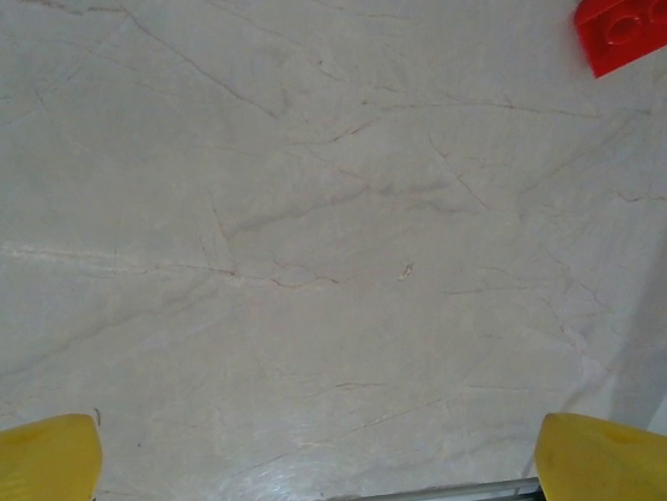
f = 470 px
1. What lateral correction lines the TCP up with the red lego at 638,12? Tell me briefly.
13.7cm to the right, more or less.
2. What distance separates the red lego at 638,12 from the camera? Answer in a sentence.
I'd say 19.7cm.
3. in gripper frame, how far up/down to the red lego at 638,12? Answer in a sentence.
The gripper should go 8.0cm up.
